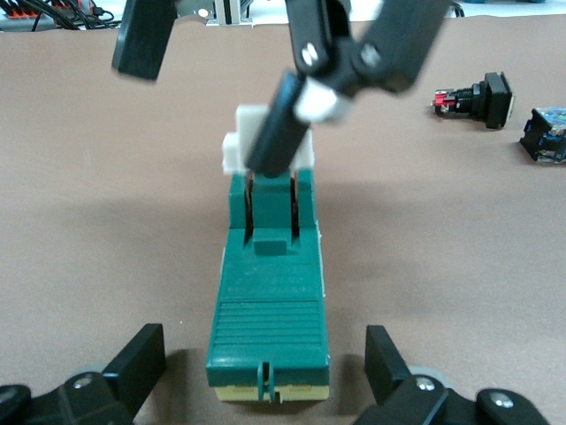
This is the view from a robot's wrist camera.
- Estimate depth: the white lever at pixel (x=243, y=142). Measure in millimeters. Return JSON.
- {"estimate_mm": 158}
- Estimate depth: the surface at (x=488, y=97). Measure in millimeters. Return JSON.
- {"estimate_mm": 300}
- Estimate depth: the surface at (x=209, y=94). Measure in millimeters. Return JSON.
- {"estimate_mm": 376}
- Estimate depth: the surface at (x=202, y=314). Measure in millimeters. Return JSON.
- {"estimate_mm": 168}
